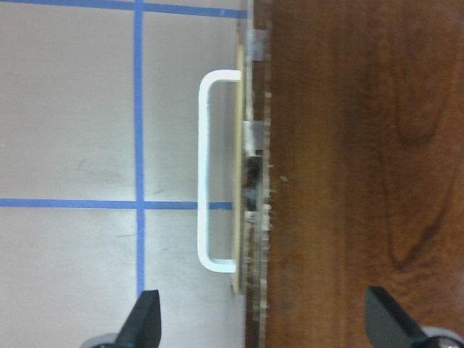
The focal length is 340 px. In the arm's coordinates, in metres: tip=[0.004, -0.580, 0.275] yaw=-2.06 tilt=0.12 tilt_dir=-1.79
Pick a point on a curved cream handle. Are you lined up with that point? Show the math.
Curved cream handle: pixel (216, 264)
Going straight down, the gripper lands at: (236, 241)
Offset right in the image ≈ -0.014 m
Offset up in the image ≈ -0.027 m
Image right, in the arm's axes = (cos(yaw), sin(yaw)) = (cos(-2.06), sin(-2.06)) = (-0.470, -0.883)
Image up, in the arm's axes = (-sin(yaw), cos(yaw)) = (0.883, -0.470)
Move = offset right × image right + offset up × image up = -0.014 × (-0.470, -0.883) + (-0.027) × (0.883, -0.470) = (-0.017, 0.025) m
Target = tip + move = (0.004, -0.580) + (-0.017, 0.025) = (-0.013, -0.555) m
Length of the move = √((-0.017)² + 0.025²) = 0.030 m
Lined up (within 0.02 m)? 0.030 ≥ 0.02, so no
